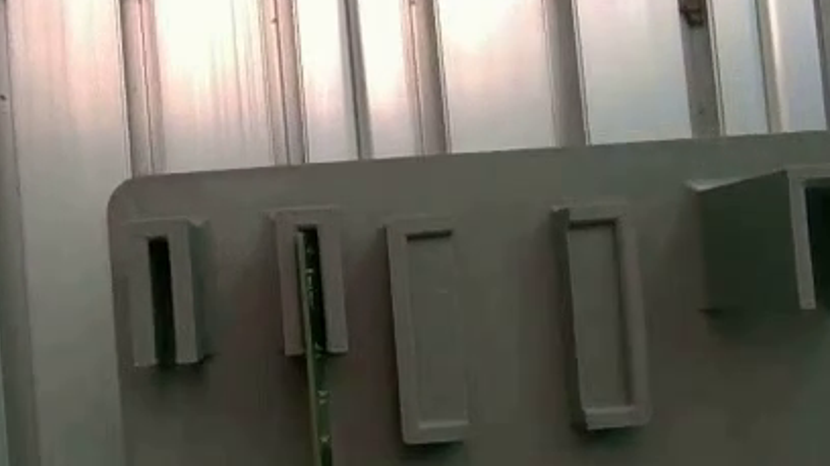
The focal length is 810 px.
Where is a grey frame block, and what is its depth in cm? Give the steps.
Position in the image: (607, 336)
Opposite edges: (593, 205), (613, 428)
Apparent size = √((613 - 593)² + (428 - 205)²) = 224 px
True size ≈ 5.8 cm
Distance from the camera = focal length · true size / apparent size = 810 · 5.8 / 224 = 21.0 cm
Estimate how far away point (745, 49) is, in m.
0.230
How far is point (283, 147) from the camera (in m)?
0.228
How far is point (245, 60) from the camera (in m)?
0.225
